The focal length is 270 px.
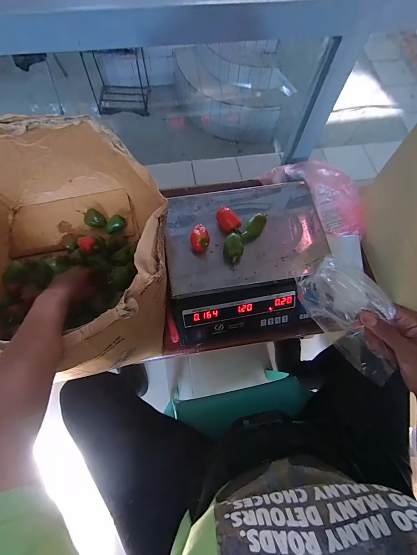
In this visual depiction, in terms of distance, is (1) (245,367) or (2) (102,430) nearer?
(2) (102,430)

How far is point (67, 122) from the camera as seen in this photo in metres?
0.496

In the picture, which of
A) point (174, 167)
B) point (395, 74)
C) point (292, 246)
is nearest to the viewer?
point (292, 246)

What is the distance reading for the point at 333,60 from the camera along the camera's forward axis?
507 mm

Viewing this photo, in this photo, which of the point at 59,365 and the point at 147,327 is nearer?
the point at 59,365

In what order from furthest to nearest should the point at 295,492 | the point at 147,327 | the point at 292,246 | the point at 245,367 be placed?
the point at 245,367, the point at 292,246, the point at 147,327, the point at 295,492

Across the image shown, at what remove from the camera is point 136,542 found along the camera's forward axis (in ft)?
1.949

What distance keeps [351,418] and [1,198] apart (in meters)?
0.898

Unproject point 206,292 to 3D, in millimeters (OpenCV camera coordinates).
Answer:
(-3, 29, 535)

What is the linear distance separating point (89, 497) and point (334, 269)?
52.4 cm

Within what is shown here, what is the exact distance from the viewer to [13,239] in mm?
661

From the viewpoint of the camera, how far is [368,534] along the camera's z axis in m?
0.219

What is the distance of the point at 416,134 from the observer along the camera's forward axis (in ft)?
1.560

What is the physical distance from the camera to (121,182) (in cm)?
68.2

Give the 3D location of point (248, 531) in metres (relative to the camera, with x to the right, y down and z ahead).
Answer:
(0.033, 0.212, 0.225)

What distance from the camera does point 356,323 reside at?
338 mm

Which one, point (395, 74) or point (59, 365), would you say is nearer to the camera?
point (59, 365)

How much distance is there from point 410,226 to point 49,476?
2.468 feet

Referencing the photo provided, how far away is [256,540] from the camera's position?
219 millimetres

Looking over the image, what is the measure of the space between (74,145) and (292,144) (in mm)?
524

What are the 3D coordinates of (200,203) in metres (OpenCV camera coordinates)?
(-0.018, -0.164, 0.597)

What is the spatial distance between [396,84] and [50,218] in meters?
1.885

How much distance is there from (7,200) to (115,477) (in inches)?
28.30
